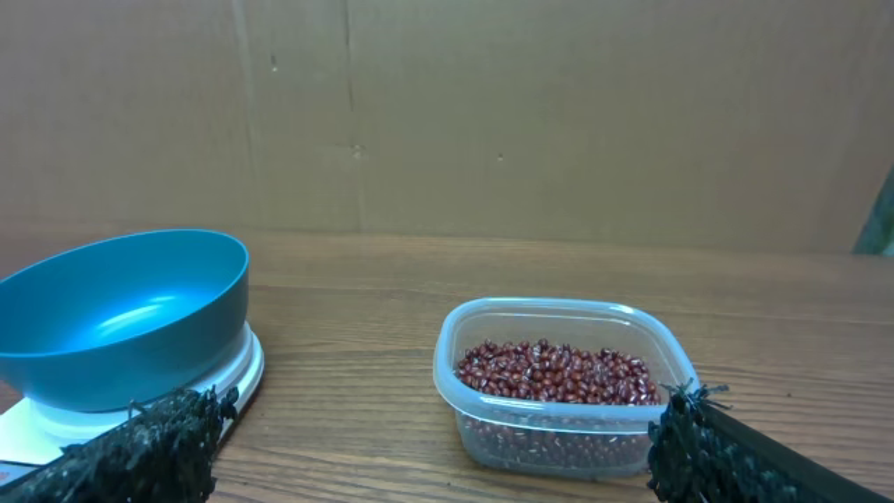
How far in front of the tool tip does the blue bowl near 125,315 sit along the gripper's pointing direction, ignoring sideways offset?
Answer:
roughly 0.244 m
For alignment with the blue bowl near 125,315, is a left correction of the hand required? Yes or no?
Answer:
yes
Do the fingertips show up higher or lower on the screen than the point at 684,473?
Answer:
higher
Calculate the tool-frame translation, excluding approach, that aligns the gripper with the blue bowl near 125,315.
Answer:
left 0.267 m, down 0.134 m
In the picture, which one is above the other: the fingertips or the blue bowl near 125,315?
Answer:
the blue bowl near 125,315
